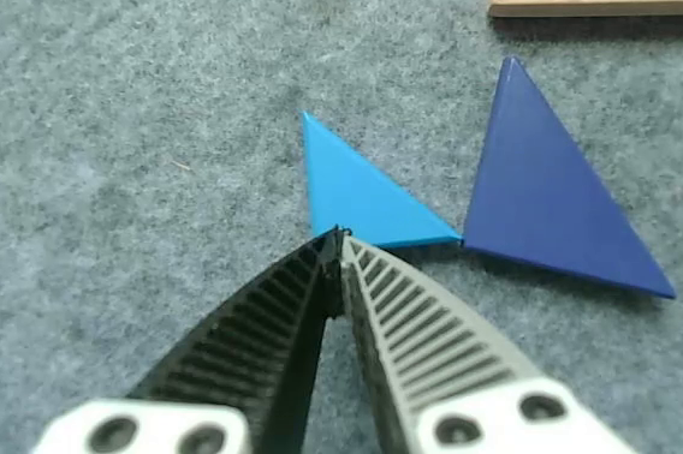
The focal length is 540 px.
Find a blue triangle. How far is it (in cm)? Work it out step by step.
Pixel: (542, 210)
Edges: (483, 250), (595, 174)
Size in the image = sqrt((595 - 483)**2 + (250 - 174)**2) = 135 px
Physical size ~ 3.0 cm
Depth = focal length * physical size / size in the image = 540 * 3.0 / 135 = 12.0 cm
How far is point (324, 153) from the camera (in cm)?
12.9
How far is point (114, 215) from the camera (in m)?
0.139
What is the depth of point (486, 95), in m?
0.135
